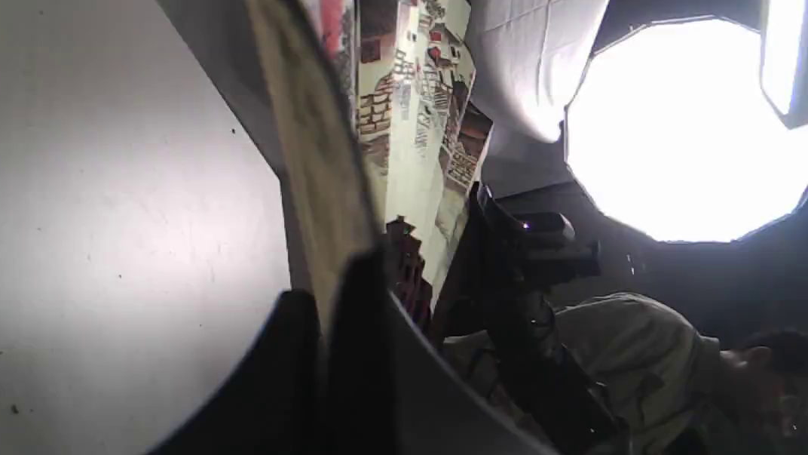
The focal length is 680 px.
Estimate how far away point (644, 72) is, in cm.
244.1
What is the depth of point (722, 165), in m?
2.321
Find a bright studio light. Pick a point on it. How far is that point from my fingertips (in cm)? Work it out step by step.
Where the fingertips would meet: pixel (328, 346), depth ≈ 12.2 cm
Bright studio light: pixel (686, 156), depth ≈ 236.2 cm
Forward = object depth - fingertip depth = 236.2 - 12.2 = 224.0 cm
Right of the fingertips ≈ 126.8 cm
Down from the fingertips ≈ -11.7 cm
Total distance = sqrt(forward^2 + right^2 + down^2) = sqrt(224.0^2 + 126.8^2 + (-11.7)^2) = 257.7 cm
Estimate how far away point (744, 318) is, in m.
3.695
